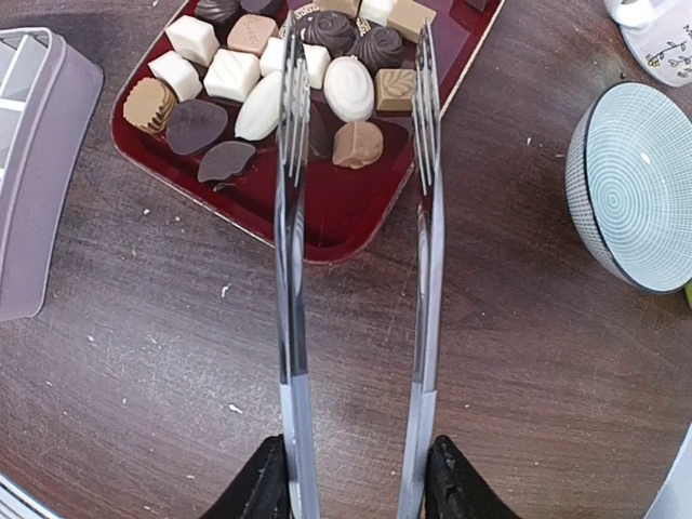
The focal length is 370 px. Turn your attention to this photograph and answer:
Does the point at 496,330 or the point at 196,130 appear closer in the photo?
the point at 196,130

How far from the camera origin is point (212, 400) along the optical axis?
191 millimetres

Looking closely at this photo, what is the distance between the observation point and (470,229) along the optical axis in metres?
0.20

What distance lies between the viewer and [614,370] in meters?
0.20

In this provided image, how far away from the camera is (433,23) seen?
192 mm

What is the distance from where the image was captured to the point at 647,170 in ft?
0.57

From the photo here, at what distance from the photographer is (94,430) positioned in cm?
18.8

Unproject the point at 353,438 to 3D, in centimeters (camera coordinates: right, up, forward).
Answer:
(0.1, -10.5, 19.4)

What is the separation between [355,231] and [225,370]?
10.6 centimetres

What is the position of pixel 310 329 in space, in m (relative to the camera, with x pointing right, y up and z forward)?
(-0.021, -0.039, 0.192)

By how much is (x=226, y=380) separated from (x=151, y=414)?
60 millimetres

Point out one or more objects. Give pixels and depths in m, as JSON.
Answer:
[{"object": "chocolate", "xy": [347, 89], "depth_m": 0.175}, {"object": "red tray", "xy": [323, 204], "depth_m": 0.191}, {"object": "striped bowl", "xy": [638, 183], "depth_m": 0.179}]

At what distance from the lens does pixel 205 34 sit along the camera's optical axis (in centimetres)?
16.4

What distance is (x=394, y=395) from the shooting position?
0.19m

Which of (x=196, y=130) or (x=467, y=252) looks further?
(x=467, y=252)

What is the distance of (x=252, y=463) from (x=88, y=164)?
212mm

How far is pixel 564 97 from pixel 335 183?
16.2 centimetres
